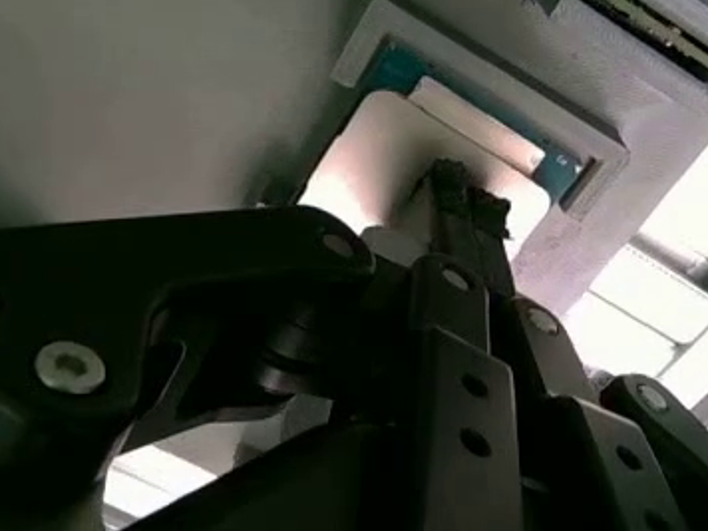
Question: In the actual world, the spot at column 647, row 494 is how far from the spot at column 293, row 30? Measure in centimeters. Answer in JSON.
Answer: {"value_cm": 11.0}

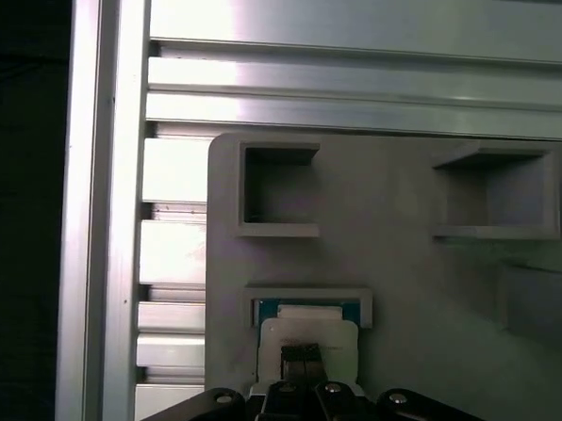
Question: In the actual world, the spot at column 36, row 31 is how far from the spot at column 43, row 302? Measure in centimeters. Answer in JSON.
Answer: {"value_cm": 72.1}

